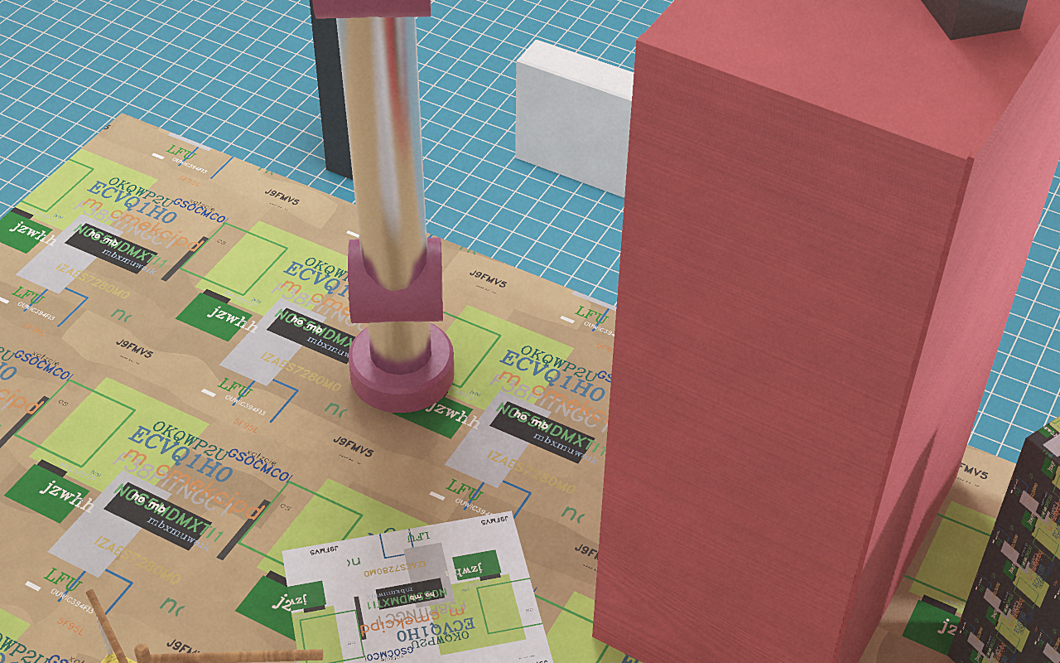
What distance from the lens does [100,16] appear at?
11.759 feet

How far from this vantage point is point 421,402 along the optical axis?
158.0cm

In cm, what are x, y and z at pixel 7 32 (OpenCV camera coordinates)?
(-111.8, -63.9, 354.1)

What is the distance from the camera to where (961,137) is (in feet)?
2.977

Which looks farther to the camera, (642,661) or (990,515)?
(990,515)

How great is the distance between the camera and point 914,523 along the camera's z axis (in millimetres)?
1370

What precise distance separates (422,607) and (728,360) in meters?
0.462

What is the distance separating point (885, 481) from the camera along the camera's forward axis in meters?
1.100

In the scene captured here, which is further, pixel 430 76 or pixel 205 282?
pixel 430 76

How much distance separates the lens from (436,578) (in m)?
1.458

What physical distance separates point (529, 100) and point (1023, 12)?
222.0 cm

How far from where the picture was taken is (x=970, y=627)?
136.3cm

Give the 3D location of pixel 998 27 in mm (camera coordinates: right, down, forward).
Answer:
(275, -178, 971)

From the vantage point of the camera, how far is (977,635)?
1360 millimetres

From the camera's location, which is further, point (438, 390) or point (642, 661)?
point (438, 390)

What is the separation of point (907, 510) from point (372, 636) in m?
0.465

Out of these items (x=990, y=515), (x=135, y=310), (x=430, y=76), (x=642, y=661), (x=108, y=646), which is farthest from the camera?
(x=430, y=76)

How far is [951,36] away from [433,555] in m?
0.713

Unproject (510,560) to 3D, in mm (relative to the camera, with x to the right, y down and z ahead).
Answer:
(-17, 204, 1473)

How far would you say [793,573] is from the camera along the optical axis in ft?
3.975

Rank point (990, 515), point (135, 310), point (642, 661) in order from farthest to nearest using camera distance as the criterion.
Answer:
point (135, 310), point (990, 515), point (642, 661)

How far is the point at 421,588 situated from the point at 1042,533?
53.0cm

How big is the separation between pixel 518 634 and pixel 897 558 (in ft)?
1.069
